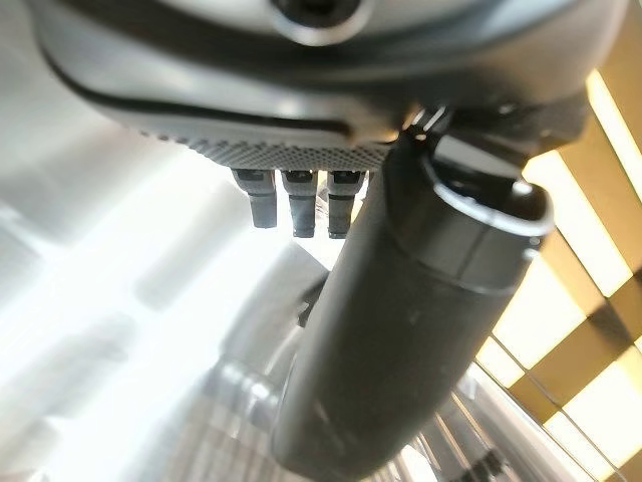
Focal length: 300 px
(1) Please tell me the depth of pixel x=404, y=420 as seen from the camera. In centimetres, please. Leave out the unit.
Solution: 7.1
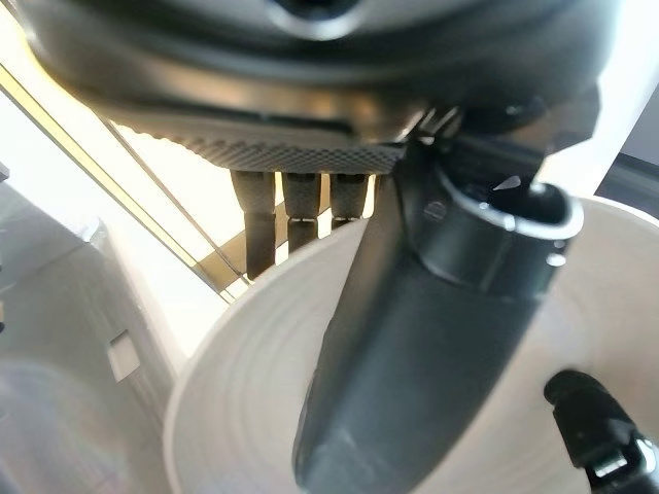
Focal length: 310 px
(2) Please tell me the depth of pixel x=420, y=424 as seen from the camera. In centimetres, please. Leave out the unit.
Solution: 9.1
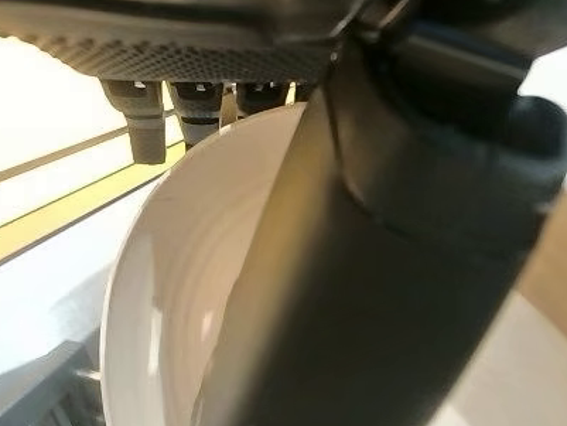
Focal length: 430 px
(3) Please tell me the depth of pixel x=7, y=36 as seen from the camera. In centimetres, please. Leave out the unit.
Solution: 5.9
